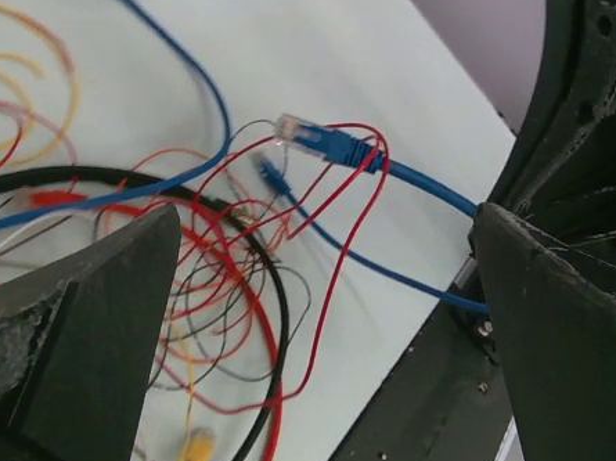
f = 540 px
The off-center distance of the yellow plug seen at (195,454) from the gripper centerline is 8.0 centimeters left.
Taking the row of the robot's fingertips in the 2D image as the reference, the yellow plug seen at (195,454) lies below it.
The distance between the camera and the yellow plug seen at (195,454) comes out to 32.2 centimeters.
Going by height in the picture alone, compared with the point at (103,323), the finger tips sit higher.
